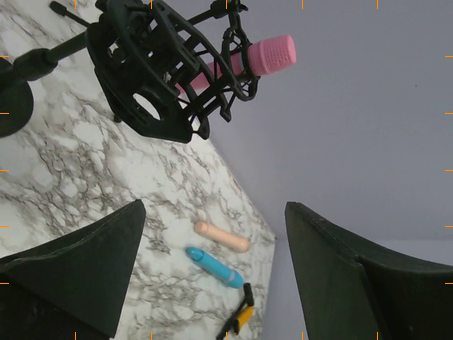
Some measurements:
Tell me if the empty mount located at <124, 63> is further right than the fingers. no
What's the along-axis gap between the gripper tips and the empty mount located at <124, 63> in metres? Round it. I'd say 0.06 m.
